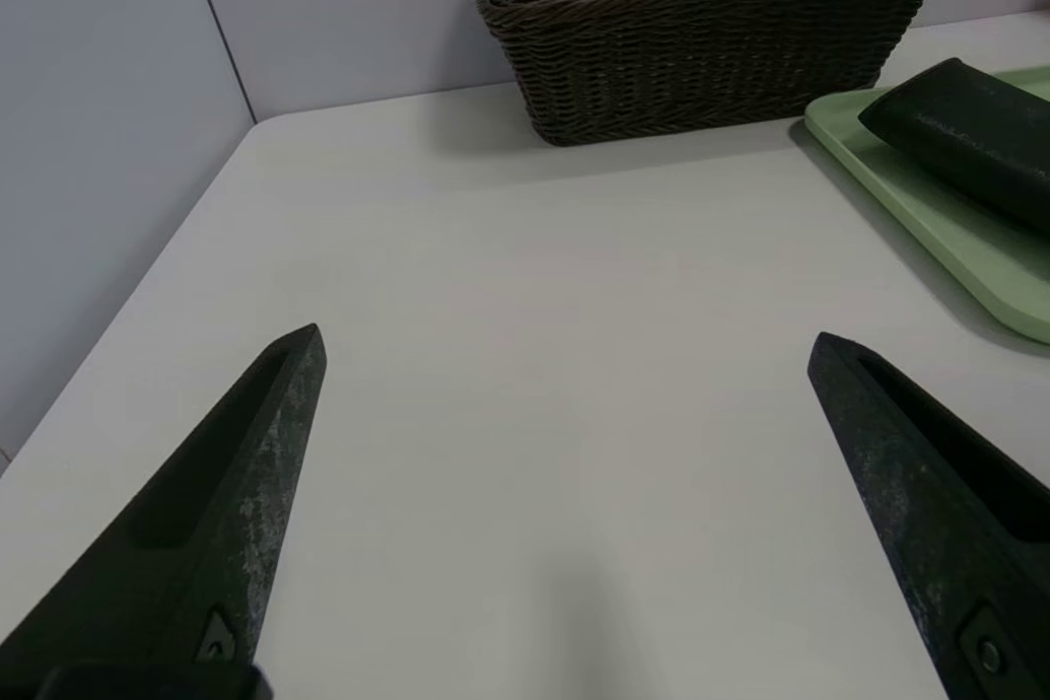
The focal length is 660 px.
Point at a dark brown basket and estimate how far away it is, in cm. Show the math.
Pixel: (697, 66)
Edge pixels: (514, 73), (879, 73)
Apparent size = 879 - 514 = 365 px
Real size ~ 24.6 cm
Distance = focal length * real size / apparent size = 660 * 24.6 / 365 = 44.5 cm
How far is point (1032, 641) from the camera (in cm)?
6.9
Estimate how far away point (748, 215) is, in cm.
36.1
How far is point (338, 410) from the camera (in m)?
0.284
